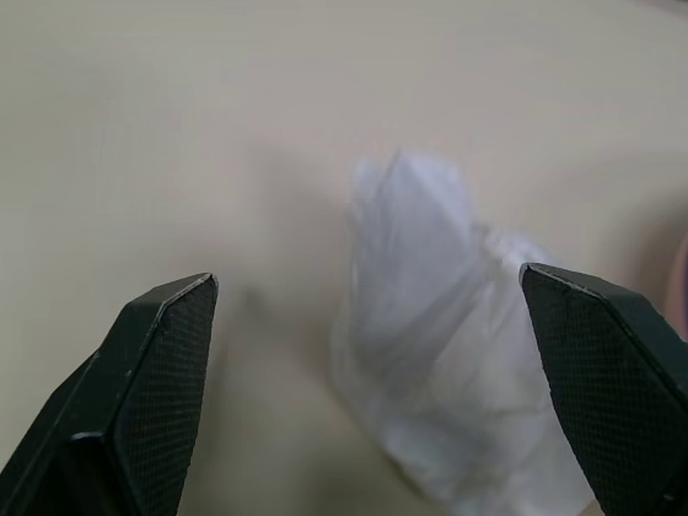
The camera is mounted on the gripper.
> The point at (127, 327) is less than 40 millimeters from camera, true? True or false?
false
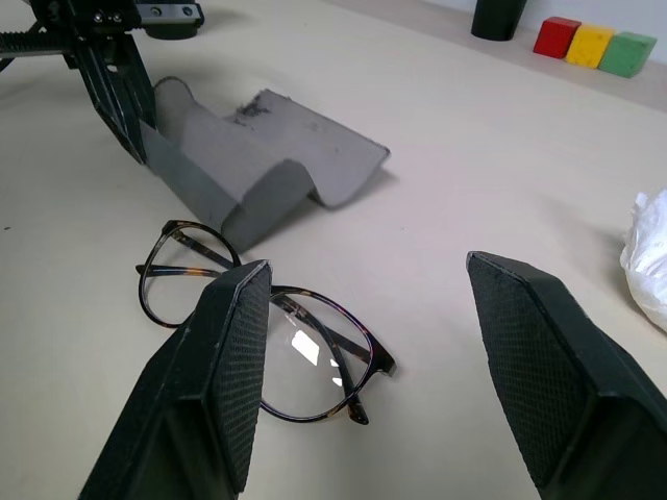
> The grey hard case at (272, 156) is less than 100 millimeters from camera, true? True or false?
false
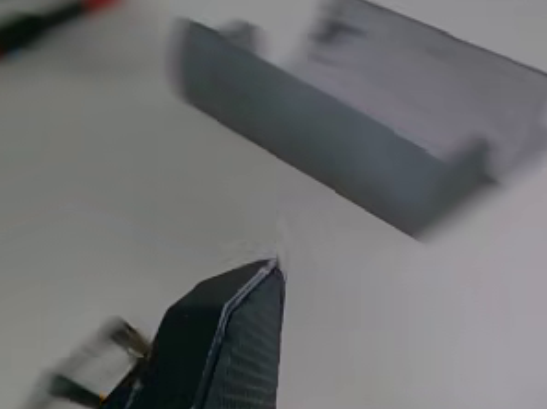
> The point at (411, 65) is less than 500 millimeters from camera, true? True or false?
true
